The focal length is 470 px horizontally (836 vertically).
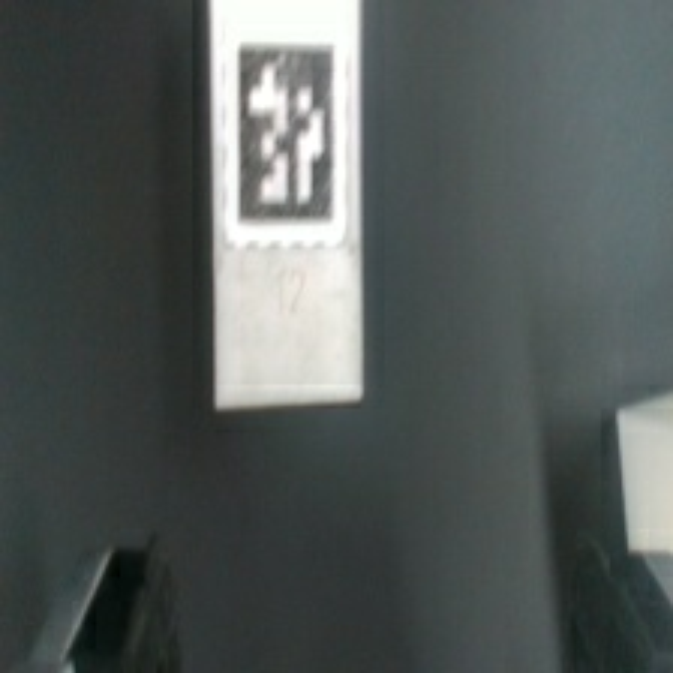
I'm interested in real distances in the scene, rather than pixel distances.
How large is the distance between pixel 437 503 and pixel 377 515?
0.65 inches

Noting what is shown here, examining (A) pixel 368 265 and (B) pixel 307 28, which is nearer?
(B) pixel 307 28

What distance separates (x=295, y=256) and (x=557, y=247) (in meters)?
0.075

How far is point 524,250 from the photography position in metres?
0.130

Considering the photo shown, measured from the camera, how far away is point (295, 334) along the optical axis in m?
0.101

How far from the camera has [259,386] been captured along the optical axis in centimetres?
10.0

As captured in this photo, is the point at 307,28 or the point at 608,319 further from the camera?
the point at 608,319

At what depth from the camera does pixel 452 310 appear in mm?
129

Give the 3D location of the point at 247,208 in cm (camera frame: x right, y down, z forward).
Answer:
(-2.0, -1.5, 10.0)

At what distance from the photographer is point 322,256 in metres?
0.101

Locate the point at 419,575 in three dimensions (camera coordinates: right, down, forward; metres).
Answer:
(0.021, 0.037, 0.129)

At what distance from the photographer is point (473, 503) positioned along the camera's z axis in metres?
0.130

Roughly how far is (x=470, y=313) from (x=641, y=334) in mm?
48

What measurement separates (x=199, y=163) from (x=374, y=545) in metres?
0.074

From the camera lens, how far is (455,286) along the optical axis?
12.9 centimetres

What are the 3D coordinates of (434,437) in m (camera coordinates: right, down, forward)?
(0.025, 0.016, 0.129)

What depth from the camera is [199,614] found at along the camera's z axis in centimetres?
12.6

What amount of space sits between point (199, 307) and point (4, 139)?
0.182 ft

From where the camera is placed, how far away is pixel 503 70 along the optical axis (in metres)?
0.129

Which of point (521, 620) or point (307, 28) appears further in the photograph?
point (521, 620)

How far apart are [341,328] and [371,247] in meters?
0.031
